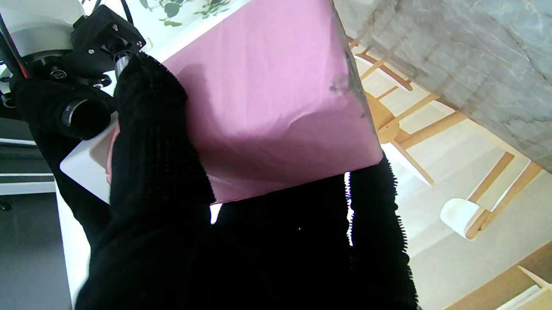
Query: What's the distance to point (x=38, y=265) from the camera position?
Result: 2.190m
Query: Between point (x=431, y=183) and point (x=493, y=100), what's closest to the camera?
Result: Point (x=493, y=100)
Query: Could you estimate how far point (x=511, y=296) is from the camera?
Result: 0.275m
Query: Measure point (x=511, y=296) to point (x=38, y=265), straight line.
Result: 3.247m
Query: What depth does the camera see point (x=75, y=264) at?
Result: 0.687m
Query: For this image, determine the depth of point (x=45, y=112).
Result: 0.156m
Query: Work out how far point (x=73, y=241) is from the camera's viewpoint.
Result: 0.725m
